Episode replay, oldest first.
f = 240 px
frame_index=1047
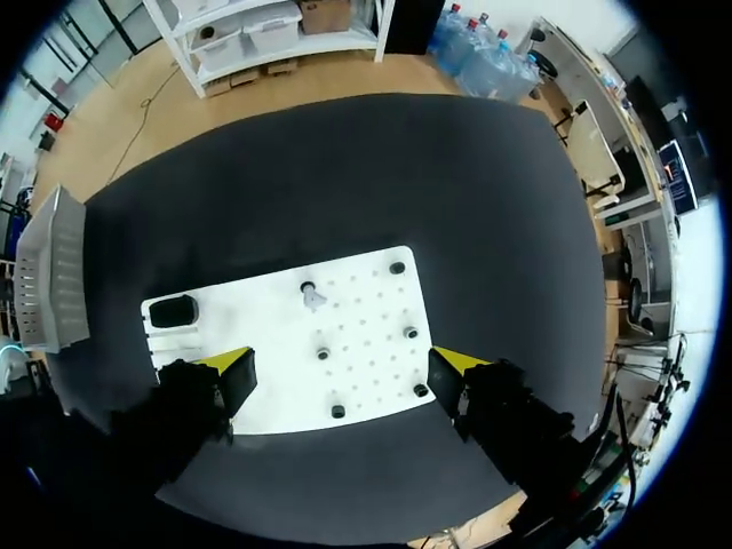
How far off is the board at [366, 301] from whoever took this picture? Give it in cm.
21.2
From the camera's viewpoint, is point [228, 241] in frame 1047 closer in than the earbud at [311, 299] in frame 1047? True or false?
False
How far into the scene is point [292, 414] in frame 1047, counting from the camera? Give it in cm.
19.6
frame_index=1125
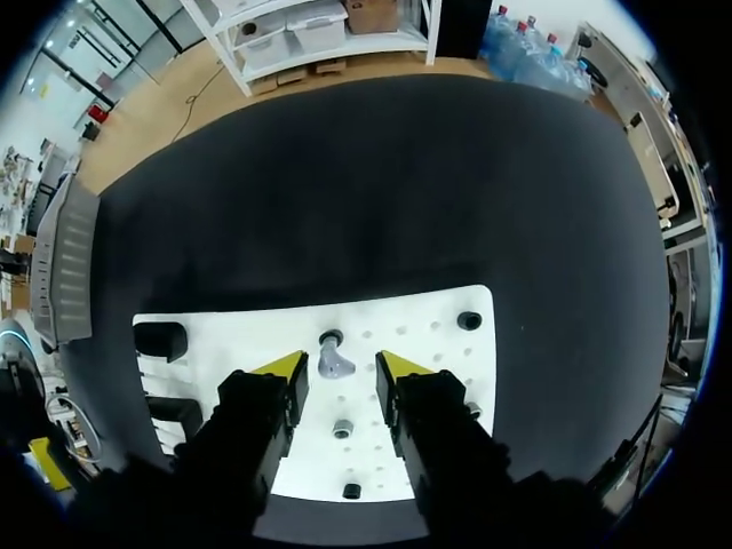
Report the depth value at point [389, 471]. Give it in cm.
11.8
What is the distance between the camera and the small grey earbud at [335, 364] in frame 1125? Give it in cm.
10.2
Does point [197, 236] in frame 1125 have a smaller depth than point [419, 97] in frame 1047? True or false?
True
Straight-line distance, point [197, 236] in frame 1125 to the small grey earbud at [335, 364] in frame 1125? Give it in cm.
15.2
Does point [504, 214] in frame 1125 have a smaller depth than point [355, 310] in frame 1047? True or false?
True
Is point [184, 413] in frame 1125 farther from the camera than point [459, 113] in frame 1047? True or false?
False
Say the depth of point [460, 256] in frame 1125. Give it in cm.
14.3
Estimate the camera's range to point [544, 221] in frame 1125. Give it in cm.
13.8
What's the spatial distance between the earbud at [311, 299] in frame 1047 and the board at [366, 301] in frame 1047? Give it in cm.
5.5
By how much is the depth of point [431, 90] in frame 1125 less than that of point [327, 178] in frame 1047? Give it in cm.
6.7
